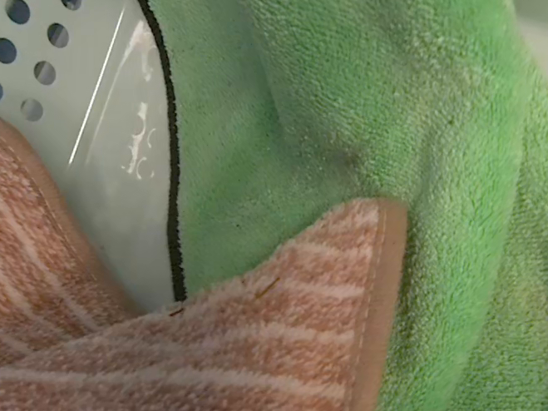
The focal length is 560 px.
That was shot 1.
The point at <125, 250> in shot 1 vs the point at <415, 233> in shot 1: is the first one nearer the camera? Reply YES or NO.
NO.

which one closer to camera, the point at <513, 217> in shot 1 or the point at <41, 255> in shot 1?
The point at <513, 217> in shot 1.

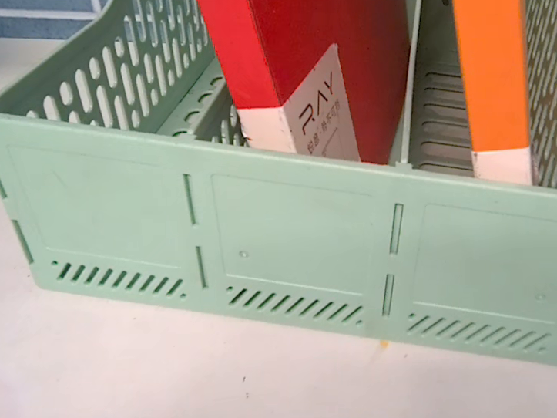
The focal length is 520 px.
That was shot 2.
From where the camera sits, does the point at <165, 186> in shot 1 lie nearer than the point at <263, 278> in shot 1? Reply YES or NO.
NO.

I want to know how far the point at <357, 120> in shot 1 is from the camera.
142 mm.

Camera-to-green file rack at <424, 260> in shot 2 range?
204 mm.

